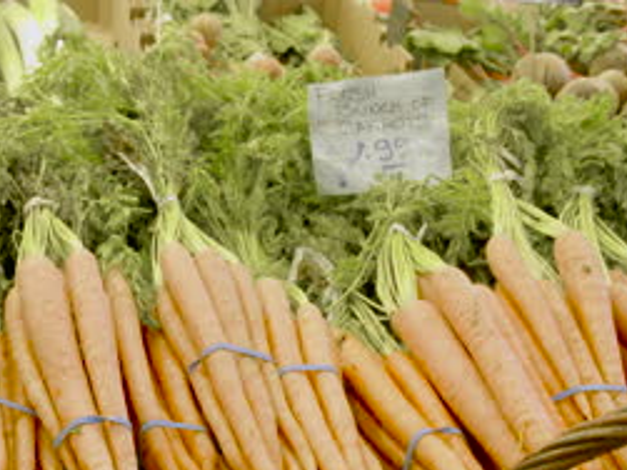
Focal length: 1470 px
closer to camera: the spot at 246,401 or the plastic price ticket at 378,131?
The spot at 246,401 is nearer.
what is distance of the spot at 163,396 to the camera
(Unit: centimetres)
That's 111.5 centimetres.
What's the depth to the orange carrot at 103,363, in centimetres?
Maybe 106.7 centimetres.
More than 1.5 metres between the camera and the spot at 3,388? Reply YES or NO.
NO
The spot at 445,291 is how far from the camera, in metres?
Its depth is about 1.164 metres.
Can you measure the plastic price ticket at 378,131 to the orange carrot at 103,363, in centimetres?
Roughly 37.2 centimetres.
